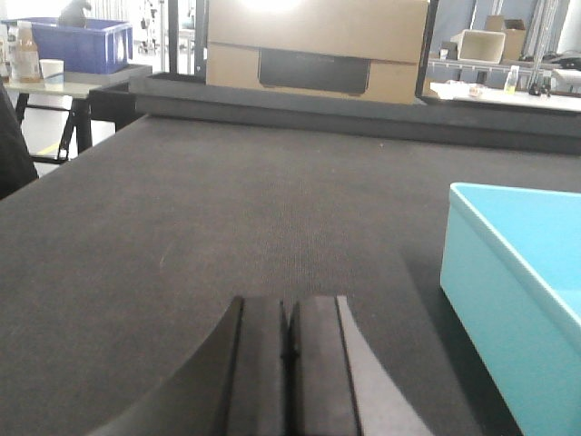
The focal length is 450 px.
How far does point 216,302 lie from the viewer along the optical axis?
381 millimetres

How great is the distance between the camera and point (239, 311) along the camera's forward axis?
0.100m

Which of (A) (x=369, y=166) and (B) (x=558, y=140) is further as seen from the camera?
(B) (x=558, y=140)

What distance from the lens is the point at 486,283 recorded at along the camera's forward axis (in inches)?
13.22

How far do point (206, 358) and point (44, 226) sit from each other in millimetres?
464

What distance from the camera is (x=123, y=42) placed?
160.1 centimetres

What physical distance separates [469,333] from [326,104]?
66.2 cm

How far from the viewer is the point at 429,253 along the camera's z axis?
49.6cm

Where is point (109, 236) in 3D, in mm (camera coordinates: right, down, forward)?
(-179, 41, 475)

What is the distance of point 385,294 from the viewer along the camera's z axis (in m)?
0.415

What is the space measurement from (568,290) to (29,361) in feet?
1.570

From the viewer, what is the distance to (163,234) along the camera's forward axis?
0.487 meters

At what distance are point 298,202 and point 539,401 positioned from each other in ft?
1.252

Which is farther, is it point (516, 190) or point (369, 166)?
point (369, 166)

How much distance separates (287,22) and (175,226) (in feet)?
1.922

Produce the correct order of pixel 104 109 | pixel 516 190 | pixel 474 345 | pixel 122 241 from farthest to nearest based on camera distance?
pixel 104 109 > pixel 122 241 > pixel 516 190 > pixel 474 345

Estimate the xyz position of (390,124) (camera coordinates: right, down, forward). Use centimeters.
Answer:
(24.2, -15.9, 96.8)

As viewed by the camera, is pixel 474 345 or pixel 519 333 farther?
pixel 474 345

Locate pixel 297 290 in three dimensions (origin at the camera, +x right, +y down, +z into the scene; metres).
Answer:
(0.017, 0.084, 0.410)

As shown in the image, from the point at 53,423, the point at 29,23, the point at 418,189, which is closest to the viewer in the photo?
the point at 53,423

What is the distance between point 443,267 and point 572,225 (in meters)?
0.127

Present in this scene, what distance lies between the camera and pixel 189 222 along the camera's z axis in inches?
20.51

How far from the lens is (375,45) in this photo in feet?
3.080
